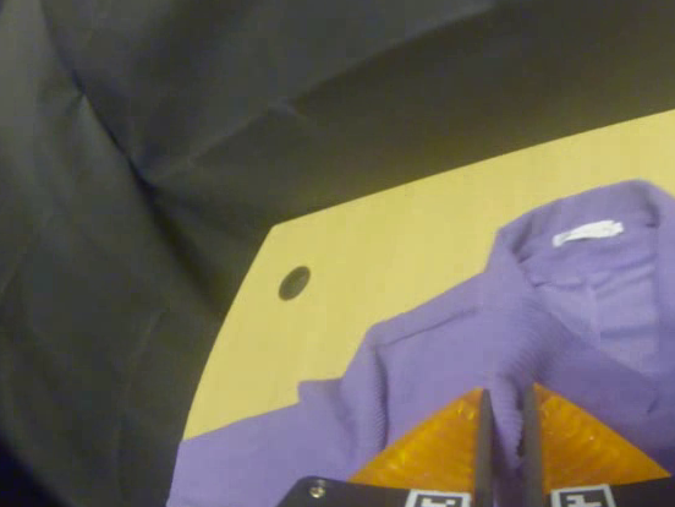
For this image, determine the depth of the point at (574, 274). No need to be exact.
24 cm.
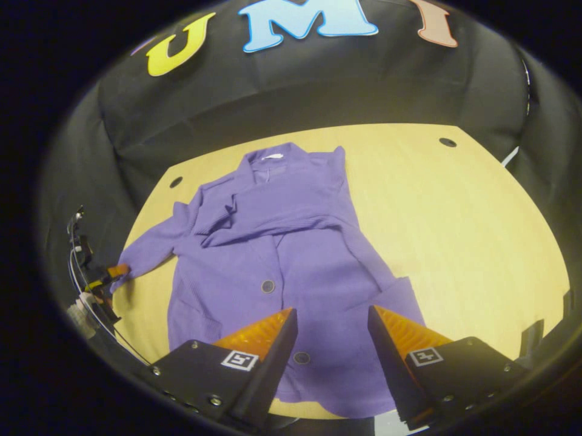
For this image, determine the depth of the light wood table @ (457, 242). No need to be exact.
22 cm.
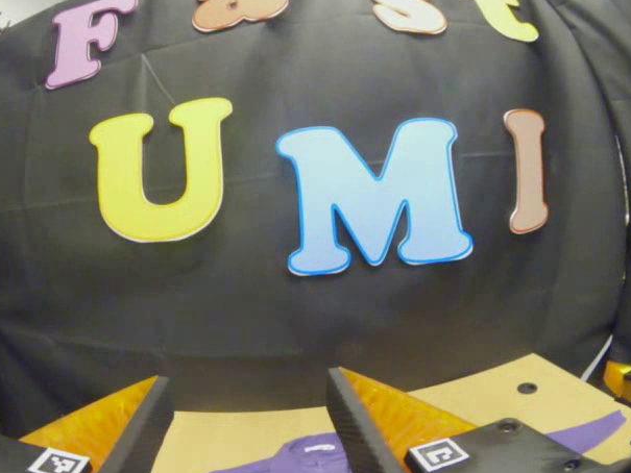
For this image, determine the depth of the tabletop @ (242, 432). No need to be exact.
60 cm.
